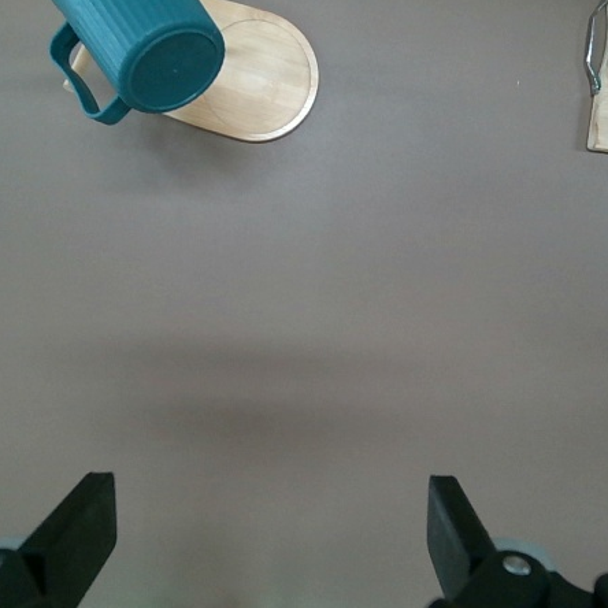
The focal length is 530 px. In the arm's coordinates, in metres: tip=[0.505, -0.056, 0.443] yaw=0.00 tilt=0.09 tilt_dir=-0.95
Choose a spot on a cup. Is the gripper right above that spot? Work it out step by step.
Cup: at (141, 32)
Where the gripper would land: (279, 277)
Gap right in the image ≈ -0.081 m
Gap up in the image ≈ 0.193 m
Image right, in the arm's axes = (cos(yaw), sin(yaw)) = (cos(0.00), sin(0.00)) = (1.000, 0.000)
Image up, in the arm's axes = (-sin(yaw), cos(yaw)) = (0.000, 1.000)
Move = gap right × image right + gap up × image up = -0.081 × (1.000, 0.000) + 0.193 × (0.000, 1.000) = (-0.081, 0.193) m
Goal = tip + move = (0.505, -0.056) + (-0.081, 0.193) = (0.424, 0.137) m
Distance to move = √((-0.081)² + 0.193²) = 0.209 m
Lined up (within 0.02 m)? 0.209 ≥ 0.02, so no
